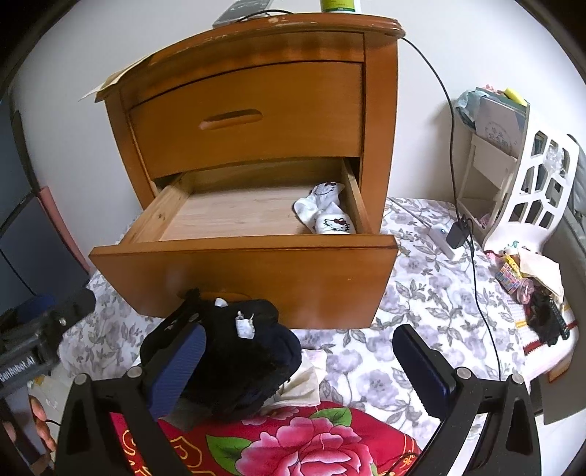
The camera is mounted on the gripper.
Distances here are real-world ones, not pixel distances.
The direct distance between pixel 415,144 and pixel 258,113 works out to 56 centimetres.
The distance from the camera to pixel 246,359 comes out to 20 centimetres.
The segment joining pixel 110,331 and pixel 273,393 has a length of 50 centimetres.
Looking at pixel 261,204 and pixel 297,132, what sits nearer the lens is pixel 297,132.
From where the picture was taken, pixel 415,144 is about 58 centimetres away.
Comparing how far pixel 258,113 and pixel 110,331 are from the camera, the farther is pixel 110,331.
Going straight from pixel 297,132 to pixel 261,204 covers 16 centimetres.
